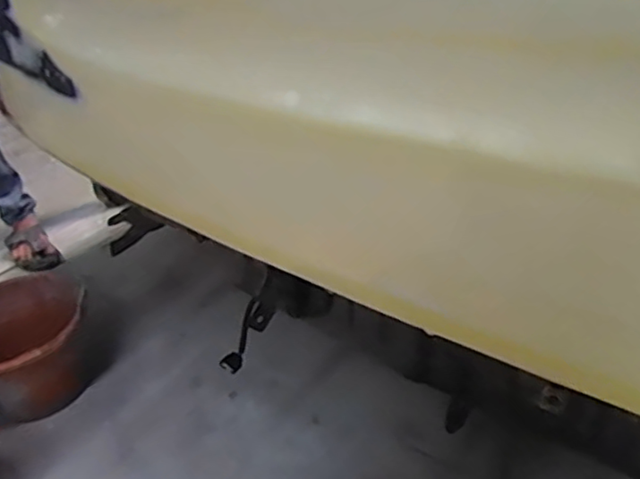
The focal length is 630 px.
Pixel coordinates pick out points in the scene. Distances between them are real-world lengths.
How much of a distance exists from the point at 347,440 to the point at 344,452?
3.0 cm

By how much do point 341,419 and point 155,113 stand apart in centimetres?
83.5

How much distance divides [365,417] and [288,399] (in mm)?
168

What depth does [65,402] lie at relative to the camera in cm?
131.1

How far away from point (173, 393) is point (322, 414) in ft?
1.075

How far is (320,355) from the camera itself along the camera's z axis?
1356mm

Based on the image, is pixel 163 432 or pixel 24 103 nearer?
pixel 24 103

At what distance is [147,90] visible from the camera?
0.511 metres

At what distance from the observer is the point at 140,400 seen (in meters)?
1.309

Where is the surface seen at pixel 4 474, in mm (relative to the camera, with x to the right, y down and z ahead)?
(-574, 430, 1149)

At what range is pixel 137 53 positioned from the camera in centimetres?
48.6

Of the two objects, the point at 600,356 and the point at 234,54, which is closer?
the point at 600,356

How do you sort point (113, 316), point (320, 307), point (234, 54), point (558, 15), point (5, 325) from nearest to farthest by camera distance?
point (558, 15)
point (234, 54)
point (320, 307)
point (5, 325)
point (113, 316)

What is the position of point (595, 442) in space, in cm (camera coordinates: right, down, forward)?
(25.4, 18.8, 58.1)

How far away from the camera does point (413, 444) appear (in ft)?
3.658

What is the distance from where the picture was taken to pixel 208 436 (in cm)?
123.4

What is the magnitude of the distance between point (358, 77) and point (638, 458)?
433 millimetres

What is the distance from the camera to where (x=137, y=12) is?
47.3 cm

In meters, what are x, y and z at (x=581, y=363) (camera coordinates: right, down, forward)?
(0.143, 0.068, 0.346)

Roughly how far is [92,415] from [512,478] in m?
0.817

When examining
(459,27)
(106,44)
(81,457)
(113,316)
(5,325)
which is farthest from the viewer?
(113,316)

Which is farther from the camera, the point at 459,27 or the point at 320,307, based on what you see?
the point at 320,307

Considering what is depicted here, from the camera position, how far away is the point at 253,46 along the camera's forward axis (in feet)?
1.370
